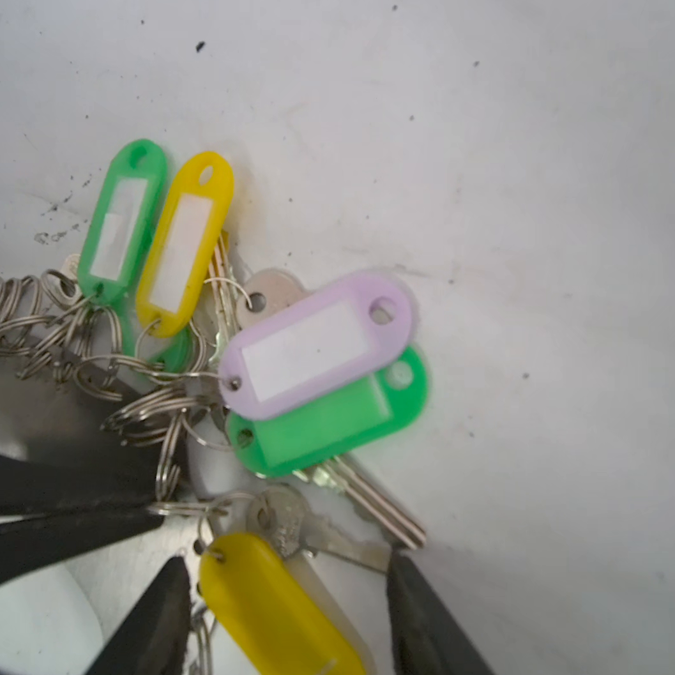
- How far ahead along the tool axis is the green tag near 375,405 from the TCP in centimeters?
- 1.9 cm.
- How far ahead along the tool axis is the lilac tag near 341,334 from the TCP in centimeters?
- 3.0 cm.
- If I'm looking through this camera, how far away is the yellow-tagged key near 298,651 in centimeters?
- The camera is 9.9 cm from the yellow-tagged key near 298,651.
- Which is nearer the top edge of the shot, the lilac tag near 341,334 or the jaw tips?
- The lilac tag near 341,334 is closer to the top edge than the jaw tips.
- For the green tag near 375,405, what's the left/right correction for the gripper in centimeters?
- Should be 2.2 cm right.
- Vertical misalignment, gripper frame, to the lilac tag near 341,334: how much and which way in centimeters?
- You need 4.3 cm up.
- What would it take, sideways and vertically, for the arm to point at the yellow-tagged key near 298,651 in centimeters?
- Correction is 0.4 cm right and 1.7 cm down.
